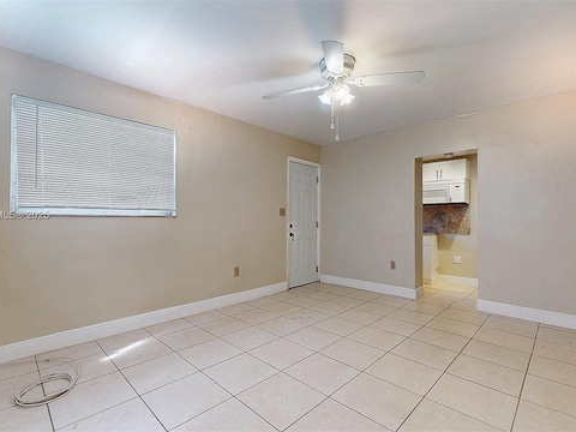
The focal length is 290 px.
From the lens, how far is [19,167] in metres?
2.24

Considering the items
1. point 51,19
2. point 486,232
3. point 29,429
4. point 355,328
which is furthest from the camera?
point 486,232

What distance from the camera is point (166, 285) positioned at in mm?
3116

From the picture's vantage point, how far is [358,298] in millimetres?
4107

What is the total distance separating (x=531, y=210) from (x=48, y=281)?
4.84 m

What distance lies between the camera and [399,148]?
4236mm

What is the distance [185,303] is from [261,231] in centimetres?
143

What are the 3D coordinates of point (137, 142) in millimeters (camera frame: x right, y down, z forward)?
(-1565, -765, 2921)

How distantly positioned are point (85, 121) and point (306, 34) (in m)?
2.10

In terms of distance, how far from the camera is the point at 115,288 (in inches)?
108

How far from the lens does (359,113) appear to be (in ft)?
11.8

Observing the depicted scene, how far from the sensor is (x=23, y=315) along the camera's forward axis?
2.25 meters

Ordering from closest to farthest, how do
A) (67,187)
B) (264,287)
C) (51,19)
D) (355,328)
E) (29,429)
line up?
1. (29,429)
2. (51,19)
3. (67,187)
4. (355,328)
5. (264,287)

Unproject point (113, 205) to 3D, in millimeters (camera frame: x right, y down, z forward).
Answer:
(-1709, -100, 2745)

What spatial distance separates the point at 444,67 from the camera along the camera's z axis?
254 cm

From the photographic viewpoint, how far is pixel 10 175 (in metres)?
2.20

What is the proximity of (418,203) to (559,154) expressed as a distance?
1.55 meters

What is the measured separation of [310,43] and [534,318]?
144 inches

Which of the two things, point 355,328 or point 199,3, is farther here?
point 355,328

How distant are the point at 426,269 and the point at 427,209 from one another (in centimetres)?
117

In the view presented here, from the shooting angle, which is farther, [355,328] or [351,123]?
[351,123]

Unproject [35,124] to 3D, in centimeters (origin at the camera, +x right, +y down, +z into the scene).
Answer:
(-210, -76, 231)

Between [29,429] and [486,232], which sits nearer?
[29,429]
